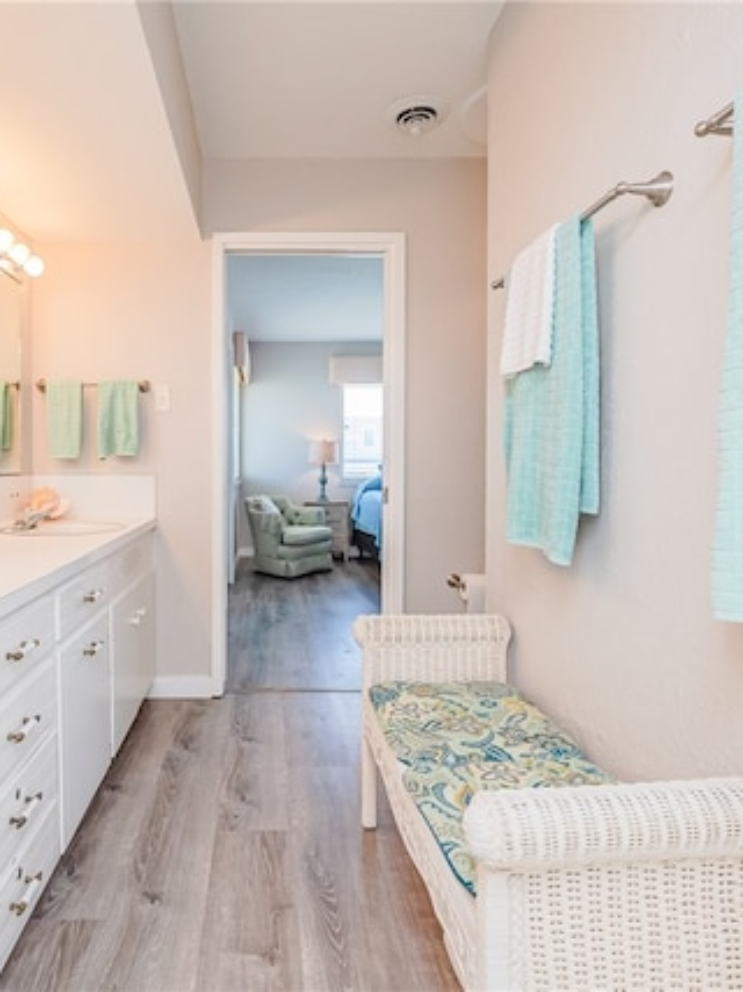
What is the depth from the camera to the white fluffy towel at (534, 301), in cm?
133.0
